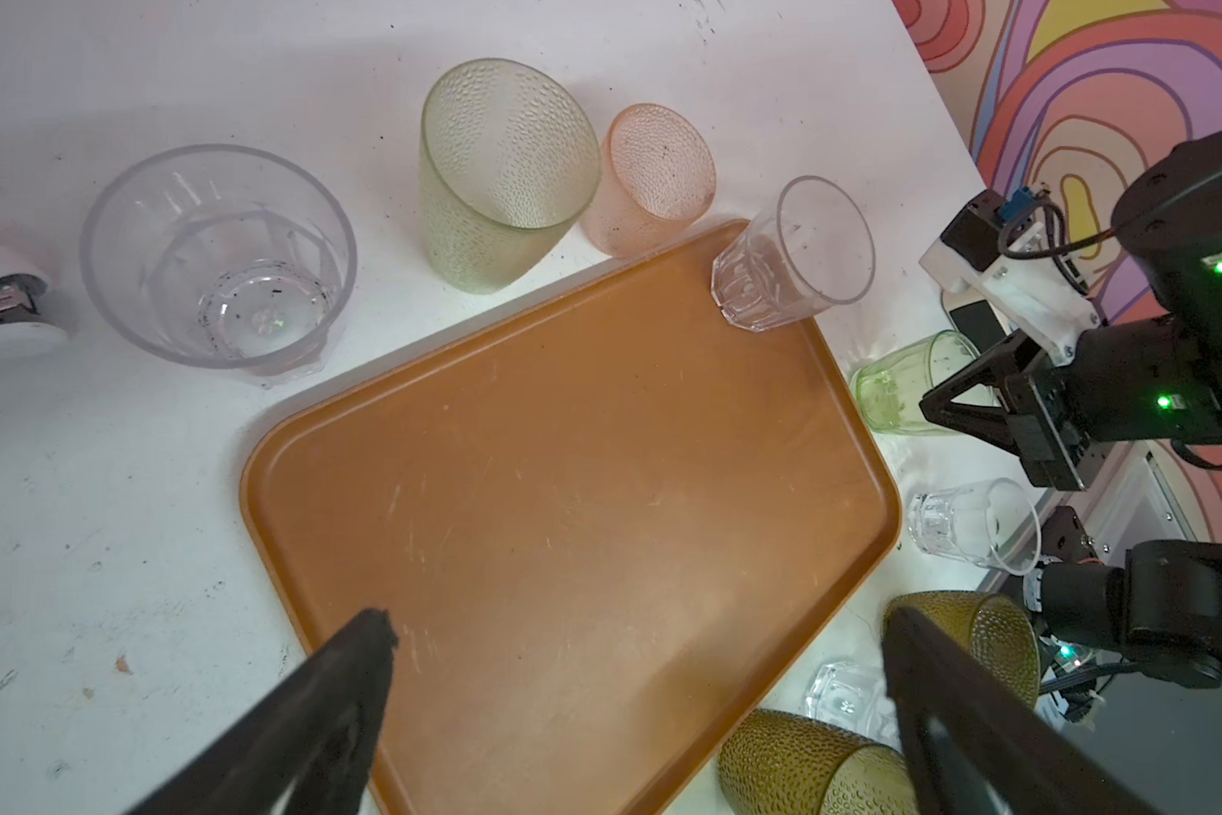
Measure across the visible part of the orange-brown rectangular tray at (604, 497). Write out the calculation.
True size ≈ 27.3 cm
Edge pixels: (486, 329), (697, 770)
Apparent size = √((697 − 486)² + (770 − 329)²) = 489 px
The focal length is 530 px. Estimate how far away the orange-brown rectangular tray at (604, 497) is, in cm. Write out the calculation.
Distance from the camera = focal length × true size / apparent size = 530 × 27.3 / 489 = 29.6 cm
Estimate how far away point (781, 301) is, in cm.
34.3
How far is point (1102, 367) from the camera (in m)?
0.27
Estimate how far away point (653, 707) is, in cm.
31.0
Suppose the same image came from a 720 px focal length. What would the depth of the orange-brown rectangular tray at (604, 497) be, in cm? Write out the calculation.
Distance from the camera = focal length × true size / apparent size = 720 × 27.3 / 489 = 40.2 cm
